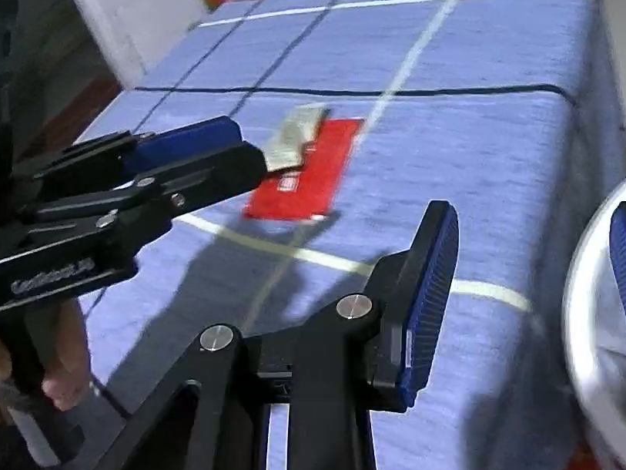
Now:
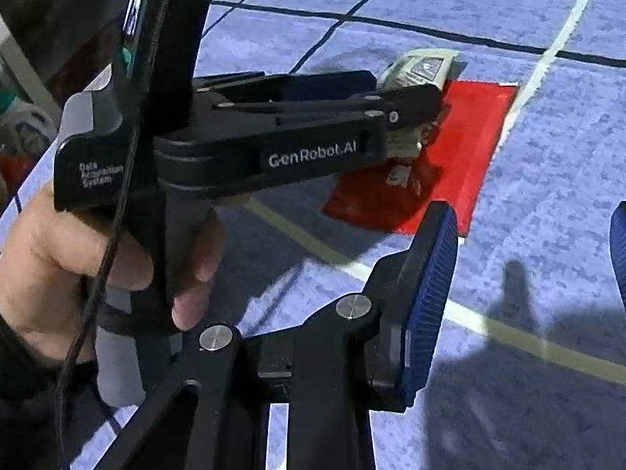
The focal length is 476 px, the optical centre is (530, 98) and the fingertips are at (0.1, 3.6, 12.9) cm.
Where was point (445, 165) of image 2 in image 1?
[314, 174]
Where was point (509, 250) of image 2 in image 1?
[353, 217]
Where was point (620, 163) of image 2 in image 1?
[423, 155]
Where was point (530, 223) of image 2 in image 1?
[366, 199]
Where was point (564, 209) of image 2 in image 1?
[386, 189]
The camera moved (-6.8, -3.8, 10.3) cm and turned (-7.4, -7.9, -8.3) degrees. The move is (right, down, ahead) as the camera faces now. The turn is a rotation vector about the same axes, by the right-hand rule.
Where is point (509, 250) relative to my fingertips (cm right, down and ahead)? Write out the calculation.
In image 1: (353, 217)
Lens distortion: significant, but it mostly cancels in the depth
With the camera's turn undone = (353, 217) rotated by (7.4, 7.9, 8.3) degrees = (417, 130)
Disparity in y = 130 − 250 = -120 px
Pixels from centre = 130 − 98 = 32 px
Depth = (focal length × move down − pixels from centre × move ahead) ÷ disparity = (476 × (-3.8) − 32 × 10.3) ÷ (-120) = (-1808.8 − 329.6) ÷ (-120) = -2138.4 ÷ (-120) = 17.8 cm
Right of the camera ≈ -0.8 cm
Down from the camera ≈ 5.9 cm
From the fingertips = (right, down, depth) − fingertips = (-0.8, 5.9, 17.8) − (0.1, 3.6, 12.9) = (-0.9, 2.3, 4.9) cm
Between the fingers? no
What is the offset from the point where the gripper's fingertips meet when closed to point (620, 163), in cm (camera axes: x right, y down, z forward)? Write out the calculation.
In image 1: (423, 155)
Lens distortion: small
With the camera's turn undone = (423, 155) rotated by (7.4, 7.9, 8.3) degrees = (488, 82)
Disparity in x = 488 − 620 = -132 px
Pixels from centre = 488 − 530 = -42 px
Depth = (focal length × move right − pixels from centre × move ahead) ÷ disparity = (476 × (-6.8) − (-42) × 10.3) ÷ (-132) = (-3236.8 − (-432.6)) ÷ (-132) = -2804.2 ÷ (-132) = 21.2 cm
Right of the camera = (x − centre x) × depth ÷ focal length = (620 − 530) × 21.2 ÷ 476 = 4.0 cm
Down from the camera = (y − centre y) × depth ÷ focal length = (163 − 98) × 21.2 ÷ 476 = 2.9 cm
From the fingertips = (right, down, depth) − fingertips = (4.0, 2.9, 21.2) − (0.1, 3.6, 12.9) = (3.9, -0.7, 8.3) cm
Between the fingers? no
